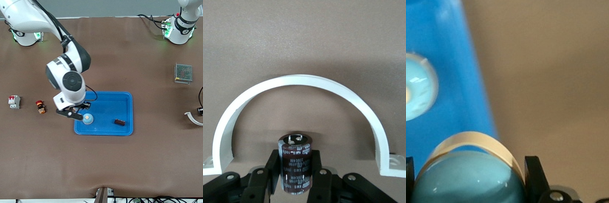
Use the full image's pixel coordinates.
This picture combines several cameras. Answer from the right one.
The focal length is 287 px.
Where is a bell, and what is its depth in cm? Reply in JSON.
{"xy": [468, 195], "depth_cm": 12.4}
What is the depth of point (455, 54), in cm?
25.7
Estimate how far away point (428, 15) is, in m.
0.271
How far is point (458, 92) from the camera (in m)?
0.284
